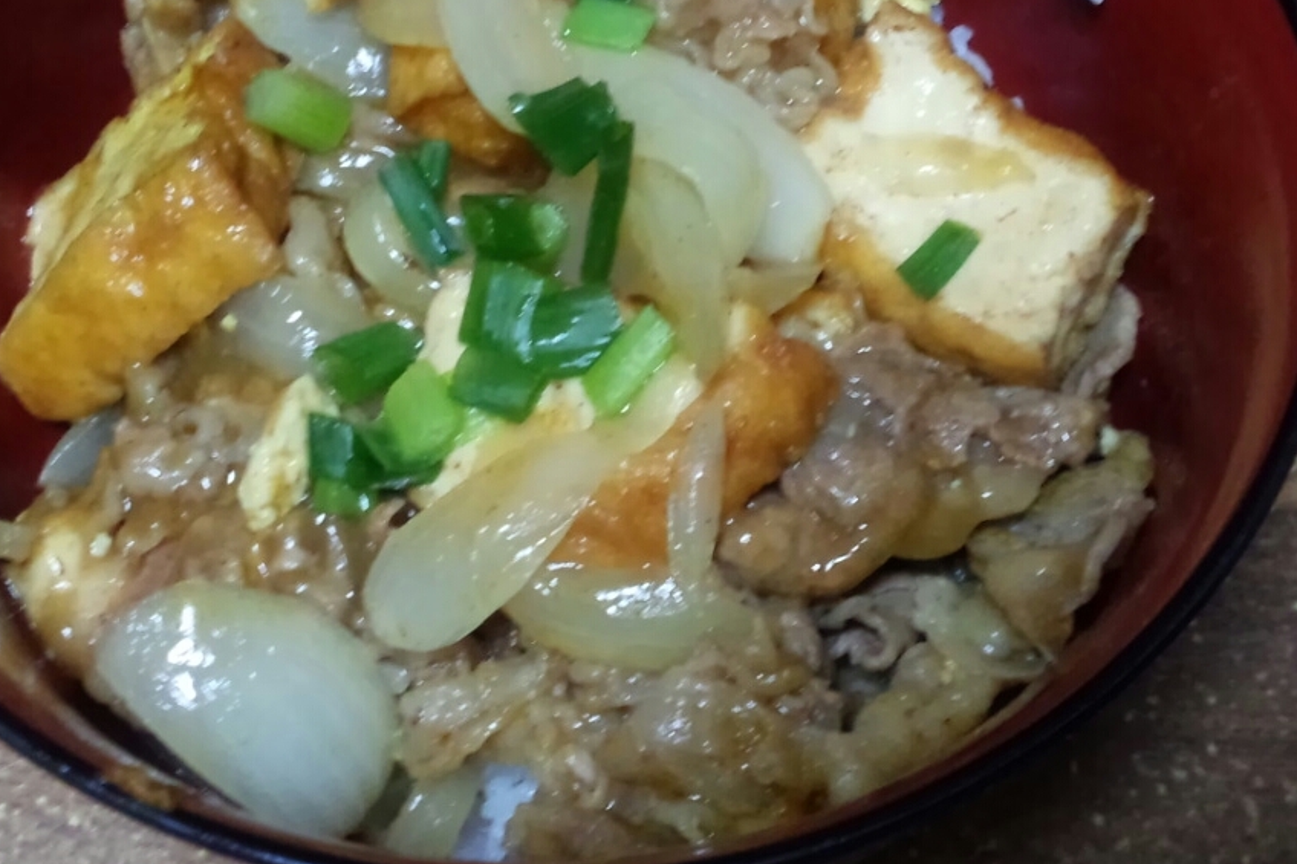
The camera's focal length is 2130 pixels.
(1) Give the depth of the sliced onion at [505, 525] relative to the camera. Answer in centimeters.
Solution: approx. 20.4 cm
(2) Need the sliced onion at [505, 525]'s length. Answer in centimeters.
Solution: approx. 3.9 cm
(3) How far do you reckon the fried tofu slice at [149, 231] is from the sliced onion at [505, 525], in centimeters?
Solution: approx. 4.8 cm
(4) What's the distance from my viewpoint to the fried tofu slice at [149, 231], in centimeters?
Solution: approx. 21.7 cm
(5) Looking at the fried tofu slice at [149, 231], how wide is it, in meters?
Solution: approx. 0.022 m
